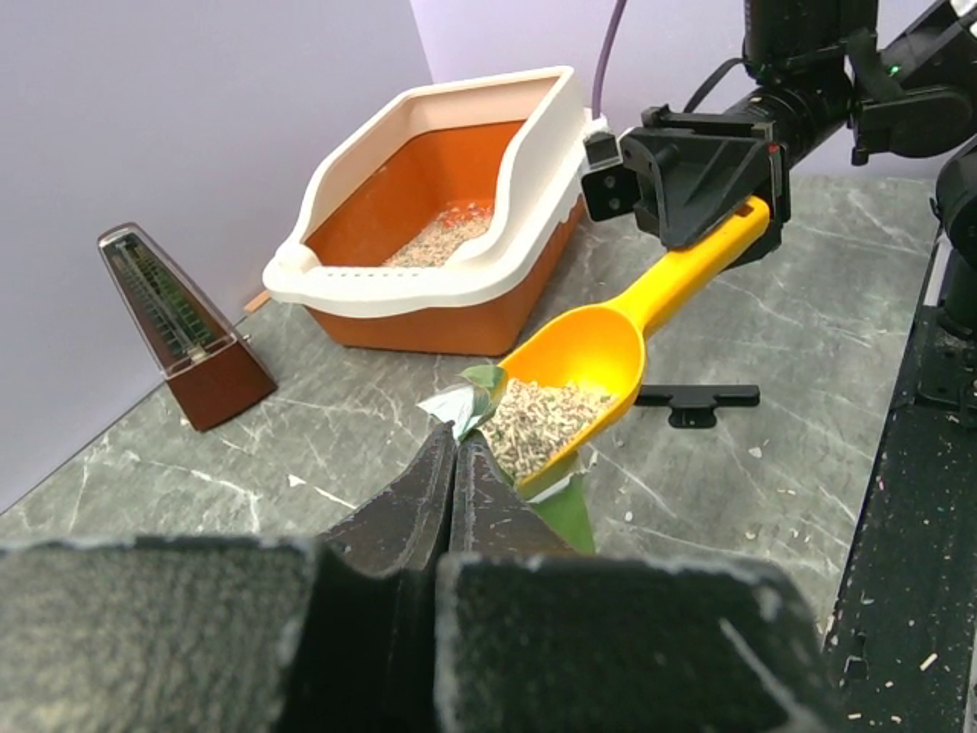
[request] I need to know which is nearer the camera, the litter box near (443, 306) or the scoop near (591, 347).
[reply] the scoop
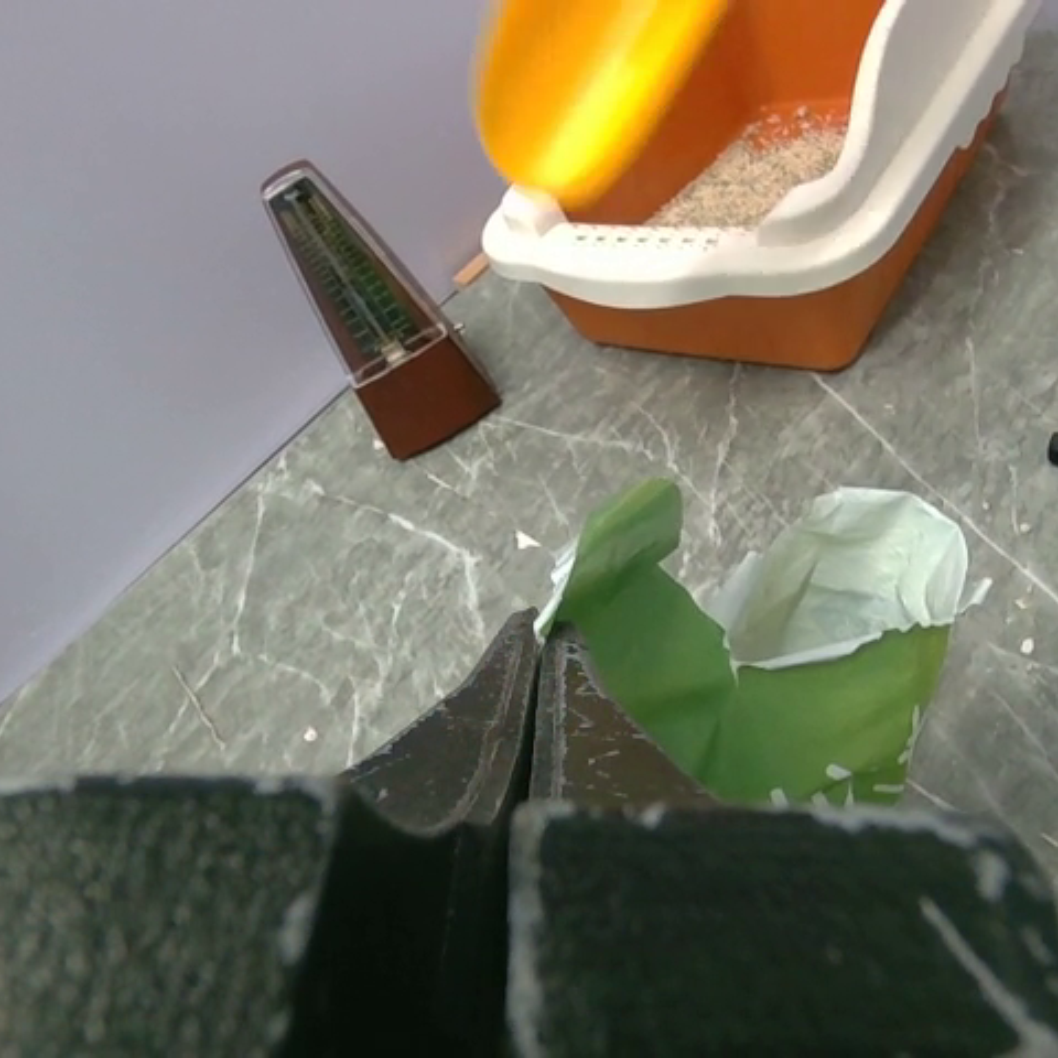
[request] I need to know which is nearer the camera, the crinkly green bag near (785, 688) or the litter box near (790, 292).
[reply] the crinkly green bag
